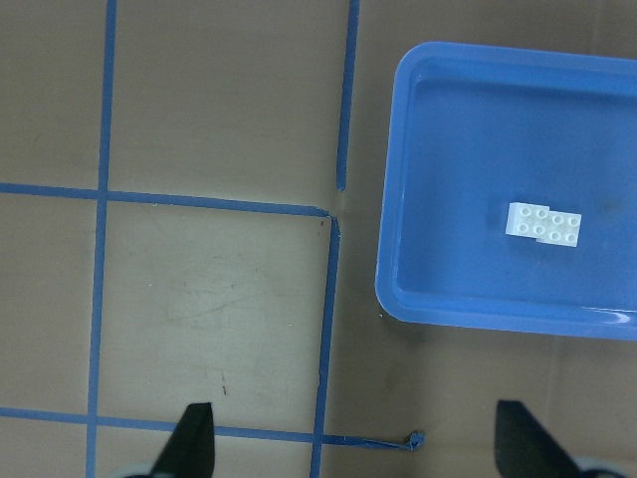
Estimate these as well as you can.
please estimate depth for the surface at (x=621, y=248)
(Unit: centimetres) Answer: The distance between the lens and the surface at (x=621, y=248) is 47.3 centimetres.
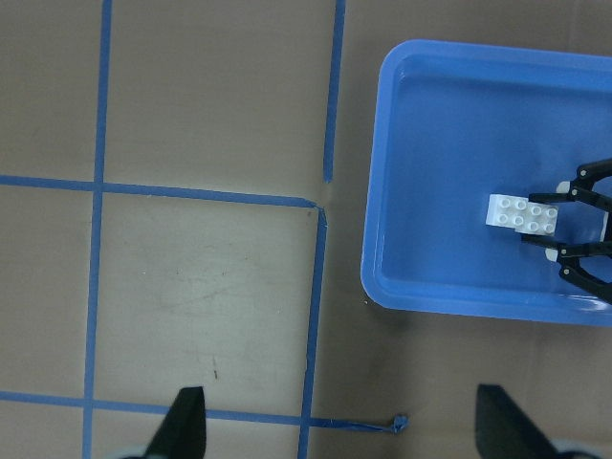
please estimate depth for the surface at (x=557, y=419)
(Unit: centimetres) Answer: The distance between the lens and the surface at (x=557, y=419) is 48.9 centimetres.
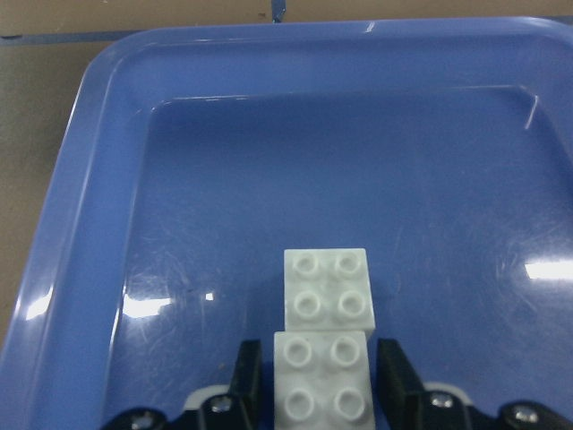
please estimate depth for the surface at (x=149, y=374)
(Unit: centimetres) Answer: The distance between the lens and the surface at (x=149, y=374) is 15.8 centimetres.
